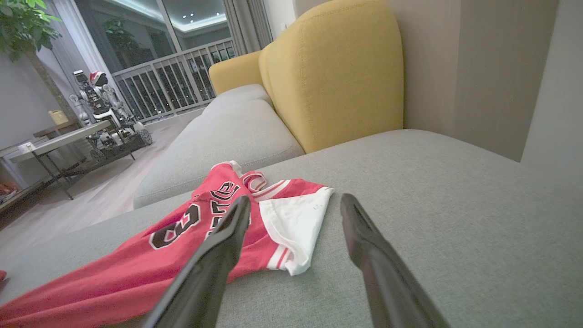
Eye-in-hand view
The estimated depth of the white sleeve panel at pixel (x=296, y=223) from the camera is 1 ft.
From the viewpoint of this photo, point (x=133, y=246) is 1 ft away.
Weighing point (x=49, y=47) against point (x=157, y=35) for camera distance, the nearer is point (x=49, y=47).
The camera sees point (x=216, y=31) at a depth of 11 ft.
